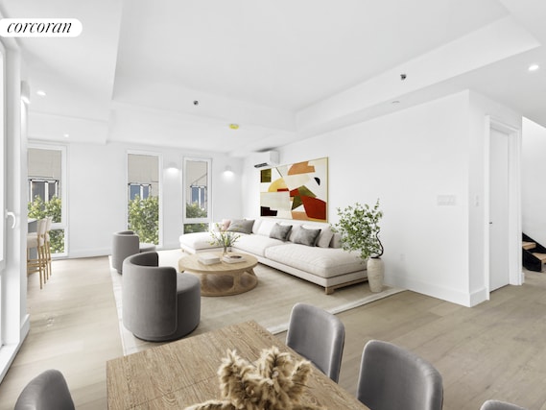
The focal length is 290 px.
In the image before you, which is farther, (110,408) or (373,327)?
(373,327)

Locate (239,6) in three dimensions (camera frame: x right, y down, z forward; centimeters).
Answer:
(-28, -167, 241)

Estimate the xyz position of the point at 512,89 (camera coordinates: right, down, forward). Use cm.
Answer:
(282, -135, 322)

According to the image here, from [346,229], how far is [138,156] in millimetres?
5549

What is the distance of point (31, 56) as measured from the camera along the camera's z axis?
2.67 meters

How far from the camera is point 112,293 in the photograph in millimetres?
3898

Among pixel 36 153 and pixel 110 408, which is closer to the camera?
pixel 110 408

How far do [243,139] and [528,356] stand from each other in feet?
18.6

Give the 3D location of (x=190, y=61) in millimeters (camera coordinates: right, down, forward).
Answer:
(-956, -1670, 3379)

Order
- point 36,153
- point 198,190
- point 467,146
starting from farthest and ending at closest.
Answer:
1. point 198,190
2. point 36,153
3. point 467,146

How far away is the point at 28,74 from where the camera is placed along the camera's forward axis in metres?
3.04

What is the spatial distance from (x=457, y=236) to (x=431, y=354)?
65.7 inches

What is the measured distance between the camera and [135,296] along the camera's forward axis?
255 centimetres

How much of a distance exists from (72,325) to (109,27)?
277cm

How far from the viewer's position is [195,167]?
7822 mm

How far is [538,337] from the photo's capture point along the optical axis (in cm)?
251

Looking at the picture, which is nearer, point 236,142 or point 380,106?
point 380,106

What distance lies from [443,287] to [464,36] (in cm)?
281

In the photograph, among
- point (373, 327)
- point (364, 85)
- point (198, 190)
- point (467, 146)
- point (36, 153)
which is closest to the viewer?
point (373, 327)

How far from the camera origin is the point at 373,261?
3.77 m

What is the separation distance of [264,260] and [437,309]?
2.80 meters

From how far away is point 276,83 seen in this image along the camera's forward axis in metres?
3.93

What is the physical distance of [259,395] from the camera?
58 cm
